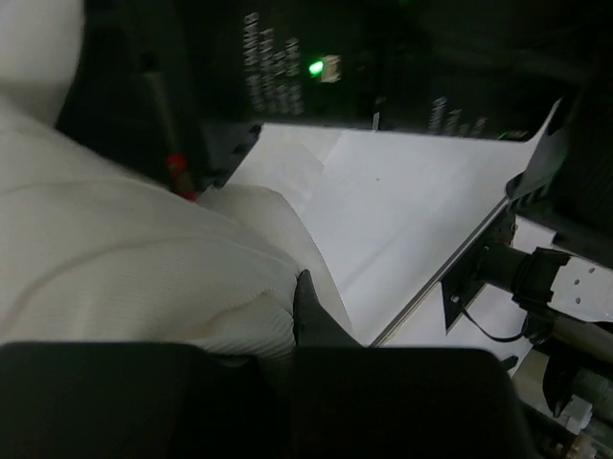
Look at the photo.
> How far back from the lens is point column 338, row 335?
About 3.3 inches from the camera.
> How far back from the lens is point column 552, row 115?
About 4.4 inches from the camera.
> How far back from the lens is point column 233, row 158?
About 5.9 inches from the camera.
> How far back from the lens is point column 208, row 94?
About 4.9 inches from the camera.
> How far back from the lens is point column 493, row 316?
About 27.8 inches from the camera.
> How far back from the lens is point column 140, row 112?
About 6.1 inches from the camera.
